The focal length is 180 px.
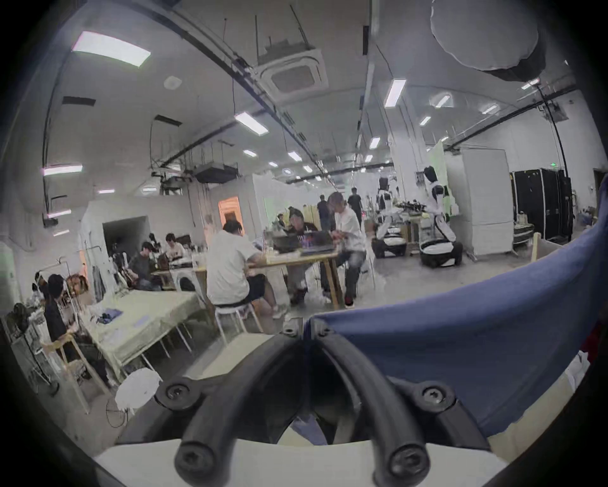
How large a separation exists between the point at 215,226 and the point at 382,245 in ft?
21.921

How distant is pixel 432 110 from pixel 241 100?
6421 millimetres

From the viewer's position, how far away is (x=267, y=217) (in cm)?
697.4

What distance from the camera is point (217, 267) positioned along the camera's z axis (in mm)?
1448

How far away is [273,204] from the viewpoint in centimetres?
735.2

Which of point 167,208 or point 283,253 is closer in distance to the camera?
point 283,253

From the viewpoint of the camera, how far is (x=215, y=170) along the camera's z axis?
5.530 meters

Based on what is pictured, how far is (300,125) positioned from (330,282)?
6.820 metres

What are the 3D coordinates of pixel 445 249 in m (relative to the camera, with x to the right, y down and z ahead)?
(2.082, 0.077, 2.143)

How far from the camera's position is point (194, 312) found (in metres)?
1.515

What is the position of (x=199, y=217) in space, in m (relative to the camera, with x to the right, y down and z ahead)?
(-4.287, -1.069, 6.534)

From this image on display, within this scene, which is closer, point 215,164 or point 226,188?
point 215,164

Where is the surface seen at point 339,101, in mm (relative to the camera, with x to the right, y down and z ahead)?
(1203, -4890, 4864)

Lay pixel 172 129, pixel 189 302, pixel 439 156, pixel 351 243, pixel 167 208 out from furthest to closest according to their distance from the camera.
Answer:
pixel 167 208, pixel 172 129, pixel 439 156, pixel 351 243, pixel 189 302

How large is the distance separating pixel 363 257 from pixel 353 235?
28.8cm

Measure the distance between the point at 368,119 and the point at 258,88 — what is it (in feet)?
14.827

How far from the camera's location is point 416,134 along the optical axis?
4.189 meters

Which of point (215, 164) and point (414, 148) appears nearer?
point (414, 148)

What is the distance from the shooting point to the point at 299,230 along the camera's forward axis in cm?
222.5

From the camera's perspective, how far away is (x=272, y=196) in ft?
24.250

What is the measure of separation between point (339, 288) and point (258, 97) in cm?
367.1

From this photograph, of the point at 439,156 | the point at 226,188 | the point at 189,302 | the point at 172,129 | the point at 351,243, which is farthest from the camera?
the point at 226,188

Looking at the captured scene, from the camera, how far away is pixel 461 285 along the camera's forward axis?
1.640 m
